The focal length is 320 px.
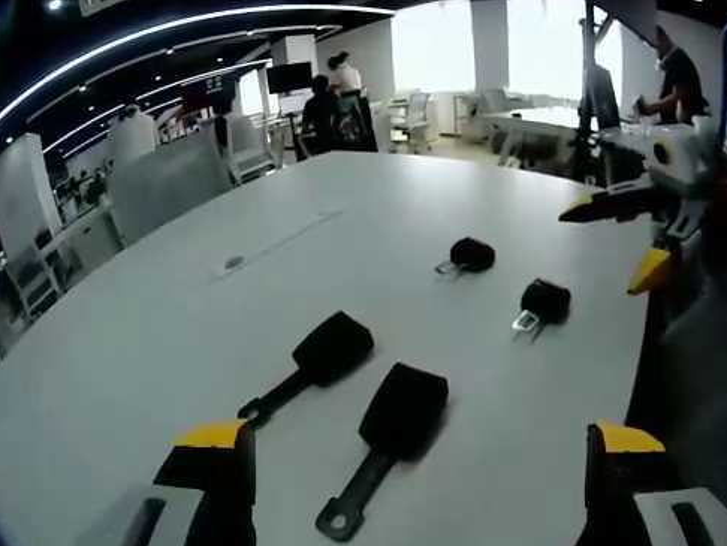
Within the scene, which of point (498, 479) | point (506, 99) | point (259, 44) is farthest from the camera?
point (259, 44)

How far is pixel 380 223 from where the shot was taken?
0.572m

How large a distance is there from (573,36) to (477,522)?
4494 millimetres

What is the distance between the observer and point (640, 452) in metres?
0.055

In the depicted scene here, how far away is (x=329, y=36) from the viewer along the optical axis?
5.074 metres

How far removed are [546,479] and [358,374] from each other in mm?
196

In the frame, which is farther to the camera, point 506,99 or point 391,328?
point 506,99

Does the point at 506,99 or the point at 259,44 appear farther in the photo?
the point at 259,44

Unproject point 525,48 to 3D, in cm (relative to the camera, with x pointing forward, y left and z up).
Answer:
(295.2, -194.8, 297.0)

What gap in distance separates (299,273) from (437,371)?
10.70 inches

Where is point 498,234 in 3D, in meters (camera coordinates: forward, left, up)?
(0.473, -0.216, 0.064)

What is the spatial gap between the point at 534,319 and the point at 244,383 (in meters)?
0.324

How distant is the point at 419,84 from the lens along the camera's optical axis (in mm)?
4351

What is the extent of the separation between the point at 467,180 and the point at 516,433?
2.064 feet

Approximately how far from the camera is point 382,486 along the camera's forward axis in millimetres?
201

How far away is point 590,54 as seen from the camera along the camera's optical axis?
0.617 m

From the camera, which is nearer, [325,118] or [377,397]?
[377,397]

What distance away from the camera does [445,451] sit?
215 millimetres

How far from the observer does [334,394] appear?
0.284 meters

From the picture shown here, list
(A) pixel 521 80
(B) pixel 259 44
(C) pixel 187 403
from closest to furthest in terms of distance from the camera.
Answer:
1. (C) pixel 187 403
2. (A) pixel 521 80
3. (B) pixel 259 44

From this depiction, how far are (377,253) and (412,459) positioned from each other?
319 mm

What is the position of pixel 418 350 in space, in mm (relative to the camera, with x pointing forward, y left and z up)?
(309, -54, -79)

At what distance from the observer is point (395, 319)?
0.353 metres
